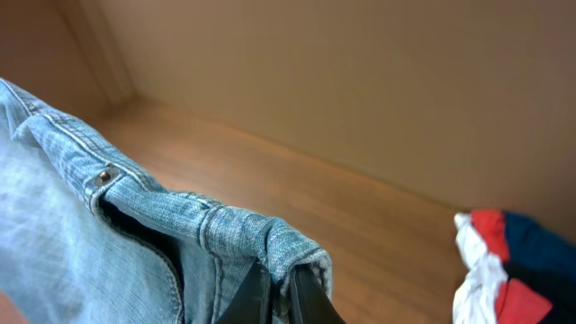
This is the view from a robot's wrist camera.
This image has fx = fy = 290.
Query: Hey, which is nearer the camera, the spot at pixel (423, 35) or the spot at pixel (432, 251)? Answer in a sentence.
Result: It's the spot at pixel (423, 35).
Query: Is the spot at pixel (526, 206) or is the spot at pixel (219, 131) the farther one from the camera? Answer in a sentence.
Result: I'd go with the spot at pixel (219, 131).
Query: Tell me which of the spot at pixel (532, 99) and the spot at pixel (260, 112) is more distant from the lens. Tell me briefly.
Result: Probably the spot at pixel (260, 112).
Query: From the camera, how far is the spot at pixel (392, 23)? (Unit: centimeters) Tell me briefly.
Result: Roughly 50.4 centimetres from the viewpoint.
Query: For the log: distance between the spot at pixel (532, 99) and the spot at pixel (219, 131)? (Unit: centimeters) Tell me briefly.
Result: Looks like 76.7 centimetres.
